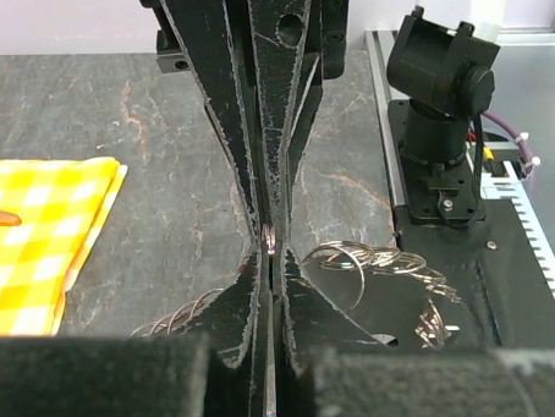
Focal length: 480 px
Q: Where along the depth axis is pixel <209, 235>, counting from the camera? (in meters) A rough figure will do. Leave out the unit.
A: 0.44
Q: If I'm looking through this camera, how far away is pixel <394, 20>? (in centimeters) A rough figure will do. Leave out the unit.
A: 72
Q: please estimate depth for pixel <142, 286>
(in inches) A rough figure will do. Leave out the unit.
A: 16
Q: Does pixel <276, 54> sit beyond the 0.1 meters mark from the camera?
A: Yes.
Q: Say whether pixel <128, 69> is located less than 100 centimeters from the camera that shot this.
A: Yes.
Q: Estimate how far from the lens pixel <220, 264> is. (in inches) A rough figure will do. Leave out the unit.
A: 17
